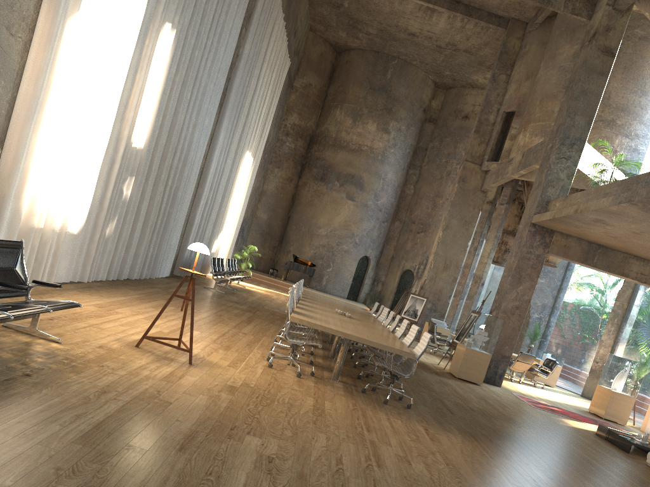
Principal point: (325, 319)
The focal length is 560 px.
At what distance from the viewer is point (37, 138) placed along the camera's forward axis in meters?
6.32

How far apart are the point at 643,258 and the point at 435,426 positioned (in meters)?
8.91

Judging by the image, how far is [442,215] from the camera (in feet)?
86.3

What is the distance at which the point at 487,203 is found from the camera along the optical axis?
67.9 ft

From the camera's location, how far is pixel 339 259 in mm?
26249

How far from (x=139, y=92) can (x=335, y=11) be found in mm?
17261

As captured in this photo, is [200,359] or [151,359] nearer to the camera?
[151,359]

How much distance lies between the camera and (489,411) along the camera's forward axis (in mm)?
9147

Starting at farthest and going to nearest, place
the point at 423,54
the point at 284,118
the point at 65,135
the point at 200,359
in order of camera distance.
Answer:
the point at 284,118 > the point at 423,54 > the point at 65,135 > the point at 200,359

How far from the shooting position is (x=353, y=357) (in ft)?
34.5

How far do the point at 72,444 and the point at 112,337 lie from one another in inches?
121

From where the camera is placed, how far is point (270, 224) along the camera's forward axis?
26.8 meters

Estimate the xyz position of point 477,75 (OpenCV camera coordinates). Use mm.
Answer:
(6730, -10755, 24592)

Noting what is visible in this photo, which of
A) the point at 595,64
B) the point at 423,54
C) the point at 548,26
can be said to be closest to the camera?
the point at 595,64

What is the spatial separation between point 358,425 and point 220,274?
10.7m

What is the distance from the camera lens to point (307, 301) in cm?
1018

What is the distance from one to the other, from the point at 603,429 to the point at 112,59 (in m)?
10.0

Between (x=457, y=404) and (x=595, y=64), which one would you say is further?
(x=595, y=64)

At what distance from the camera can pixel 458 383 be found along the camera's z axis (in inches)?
450

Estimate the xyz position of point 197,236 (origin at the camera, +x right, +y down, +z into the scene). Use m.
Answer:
(-3.49, -2.27, 15.30)

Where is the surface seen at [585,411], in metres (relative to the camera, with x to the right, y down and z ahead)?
(6.47, 2.30, 13.86)

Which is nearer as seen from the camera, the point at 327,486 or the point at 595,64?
the point at 327,486

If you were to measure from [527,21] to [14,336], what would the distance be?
1997 centimetres
